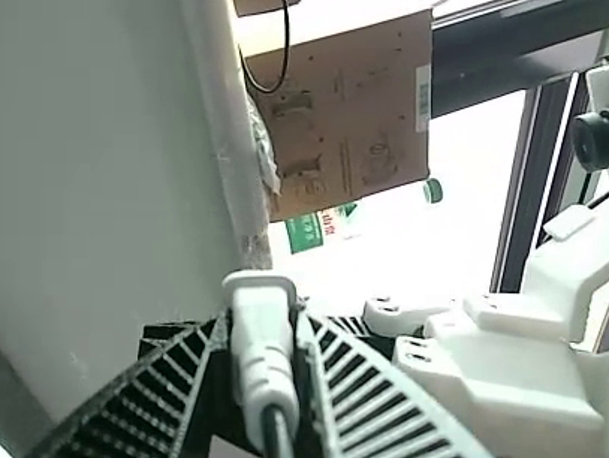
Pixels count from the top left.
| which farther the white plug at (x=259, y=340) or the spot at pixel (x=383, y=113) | spot at pixel (x=383, y=113) |
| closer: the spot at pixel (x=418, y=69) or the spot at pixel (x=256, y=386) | spot at pixel (x=256, y=386) |
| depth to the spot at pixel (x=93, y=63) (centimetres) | 45 |
